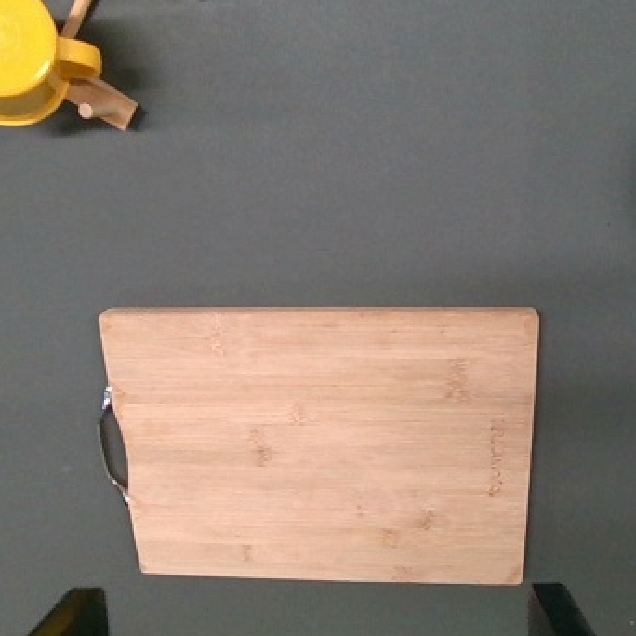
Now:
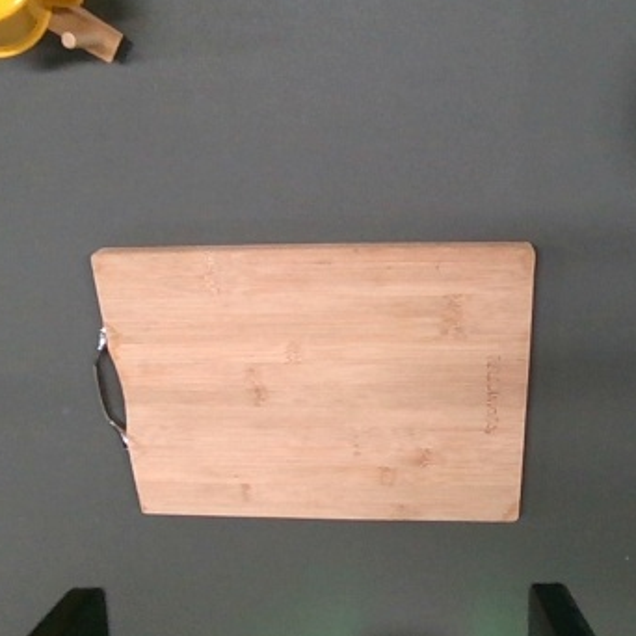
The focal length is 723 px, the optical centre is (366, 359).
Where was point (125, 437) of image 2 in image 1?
[126, 496]
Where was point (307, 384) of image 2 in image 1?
[311, 445]
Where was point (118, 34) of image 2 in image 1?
[132, 103]
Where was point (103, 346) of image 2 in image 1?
[107, 405]
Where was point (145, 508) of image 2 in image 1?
[145, 568]
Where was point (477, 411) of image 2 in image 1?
[480, 474]
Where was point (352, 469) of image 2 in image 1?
[355, 531]
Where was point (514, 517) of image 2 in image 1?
[517, 580]
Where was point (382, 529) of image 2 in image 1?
[384, 591]
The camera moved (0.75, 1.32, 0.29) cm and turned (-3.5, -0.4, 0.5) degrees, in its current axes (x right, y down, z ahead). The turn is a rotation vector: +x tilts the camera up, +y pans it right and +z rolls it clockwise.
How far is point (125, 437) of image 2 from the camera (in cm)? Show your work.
In image 1: (126, 496)
Lens distortion: small
With the camera's turn undone = (126, 496) rotated by (3.5, 0.4, -0.5) degrees = (135, 452)
Shift in y = 452 − 437 = 15 px
Pixels from centre = 452 − 359 = 93 px
Depth = (focal length × move down − pixels from centre × move ahead) / shift = (723 × 1.32 − 93 × 0.29) / 15 = (954.36 − 26.97) / 15 = 927.39 / 15 = 61.8 cm
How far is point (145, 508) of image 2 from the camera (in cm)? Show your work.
In image 1: (145, 568)
Lens distortion: small
With the camera's turn undone = (145, 568) rotated by (3.5, 0.4, -0.5) degrees = (156, 522)
Shift in y = 522 − 508 = 14 px
Pixels from centre = 522 − 359 = 163 px
Depth = (focal length × move down − pixels from centre × move ahead) / shift = (723 × 1.32 − 163 × 0.29) / 14 = (954.36 − 47.27) / 14 = 907.09 / 14 = 64.8 cm
